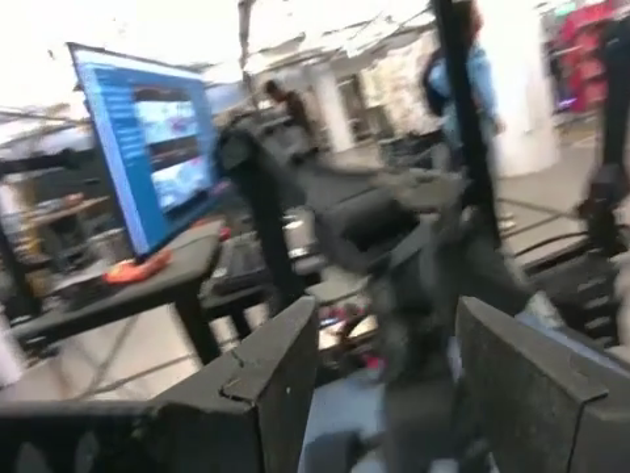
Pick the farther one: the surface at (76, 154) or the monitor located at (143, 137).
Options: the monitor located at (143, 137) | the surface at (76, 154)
the surface at (76, 154)
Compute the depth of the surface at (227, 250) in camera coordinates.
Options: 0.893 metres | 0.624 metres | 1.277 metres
1.277 metres
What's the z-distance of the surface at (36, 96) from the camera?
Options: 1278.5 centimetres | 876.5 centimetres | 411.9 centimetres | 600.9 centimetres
411.9 centimetres
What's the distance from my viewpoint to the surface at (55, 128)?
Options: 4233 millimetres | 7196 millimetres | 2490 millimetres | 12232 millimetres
4233 millimetres
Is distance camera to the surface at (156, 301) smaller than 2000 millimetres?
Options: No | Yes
Yes
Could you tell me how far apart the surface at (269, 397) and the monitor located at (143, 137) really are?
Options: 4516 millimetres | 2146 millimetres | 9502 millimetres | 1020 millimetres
1020 millimetres
